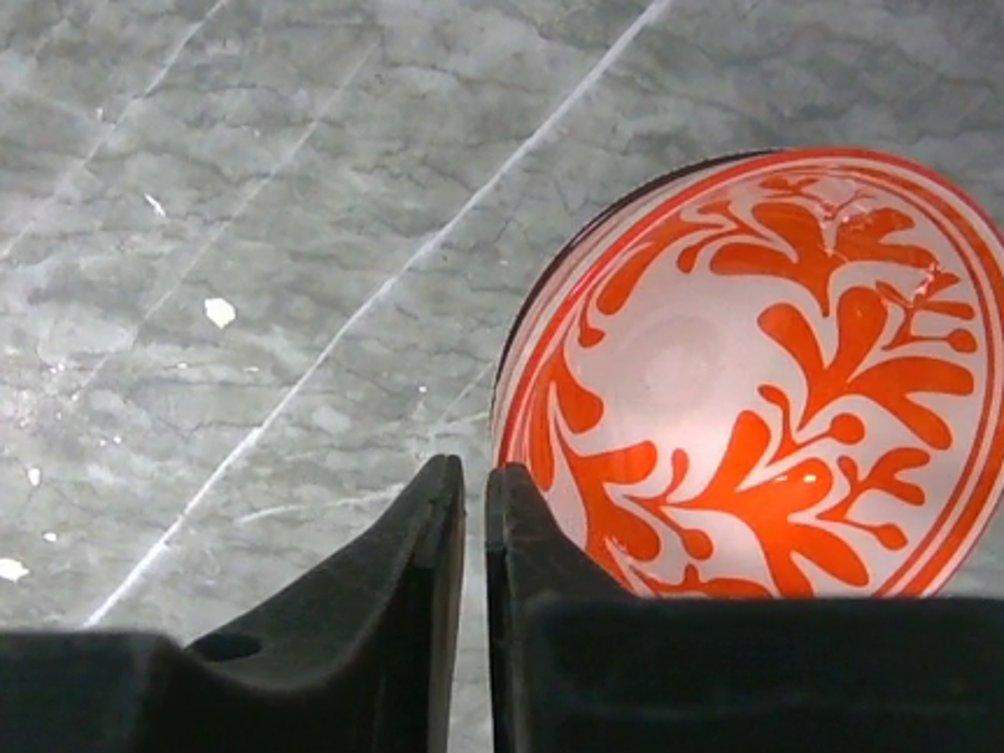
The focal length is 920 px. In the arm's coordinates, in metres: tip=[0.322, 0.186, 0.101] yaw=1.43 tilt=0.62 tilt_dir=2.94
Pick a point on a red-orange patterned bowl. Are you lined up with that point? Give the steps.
Red-orange patterned bowl: at (765, 385)
Spot straight below the gripper: (484, 337)
Error right in the picture: about 0.058 m
Error up in the picture: about 0.001 m
Picture right, in the arm's axes = (cos(yaw), sin(yaw)) = (cos(1.43), sin(1.43)) = (0.140, 0.990)
Picture up, in the arm's axes = (-sin(yaw), cos(yaw)) = (-0.990, 0.140)
Move = error right * picture right + error up * picture up = 0.058 * (0.140, 0.990) + 0.001 * (-0.990, 0.140) = (0.007, 0.058) m
Target = tip + move = (0.322, 0.186) + (0.007, 0.058) = (0.329, 0.244) m
Distance to move = sqrt(0.007^2 + 0.058^2) = 0.058 m
Lined up (within 0.02 m)? 0.058 >= 0.02, so no
